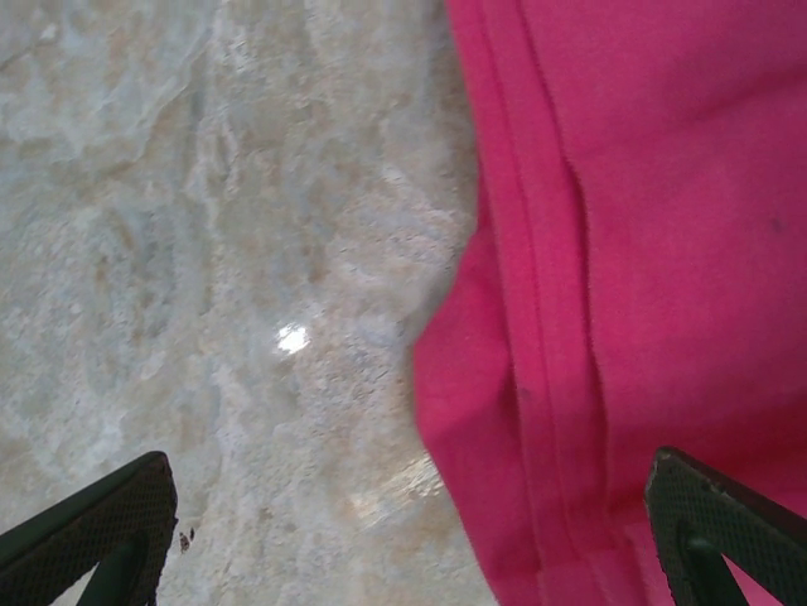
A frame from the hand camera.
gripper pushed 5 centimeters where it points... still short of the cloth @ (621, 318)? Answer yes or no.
Yes
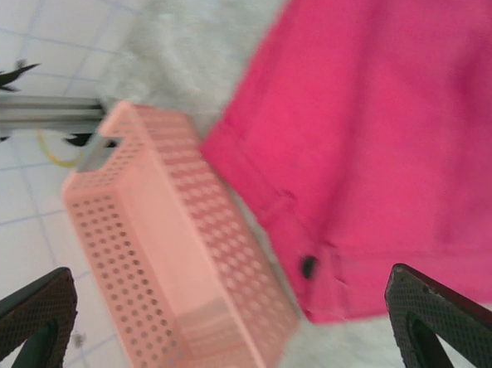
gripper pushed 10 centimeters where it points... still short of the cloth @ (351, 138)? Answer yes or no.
Yes
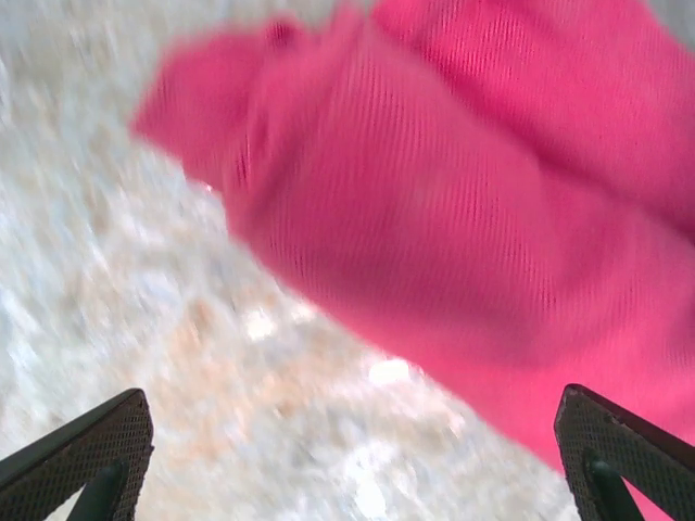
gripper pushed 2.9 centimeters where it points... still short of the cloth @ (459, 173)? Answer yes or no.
Yes
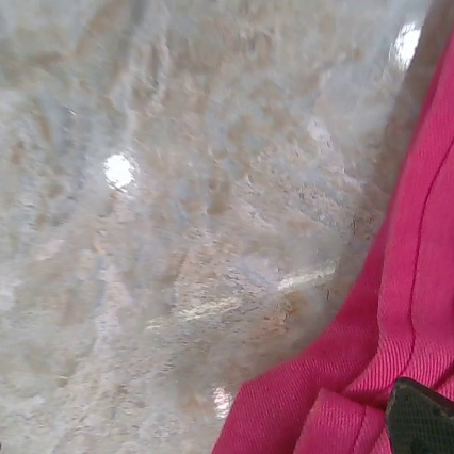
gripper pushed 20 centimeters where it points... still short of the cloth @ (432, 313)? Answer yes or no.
No
